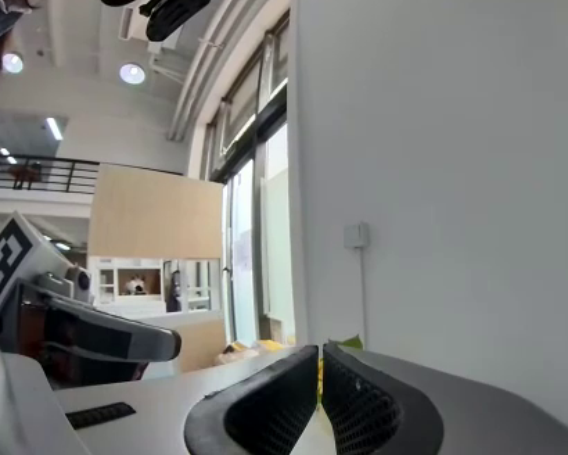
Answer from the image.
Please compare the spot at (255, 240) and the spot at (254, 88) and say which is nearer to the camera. The spot at (255, 240).
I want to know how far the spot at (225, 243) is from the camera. 2.58 metres.
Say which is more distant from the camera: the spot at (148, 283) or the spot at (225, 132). The spot at (225, 132).
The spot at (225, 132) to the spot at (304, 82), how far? 2.79 metres.
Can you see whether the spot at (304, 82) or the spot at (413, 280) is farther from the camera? The spot at (304, 82).
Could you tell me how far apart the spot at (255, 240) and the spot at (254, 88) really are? 2.32 metres.
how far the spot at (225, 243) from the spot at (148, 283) 1.54 metres.
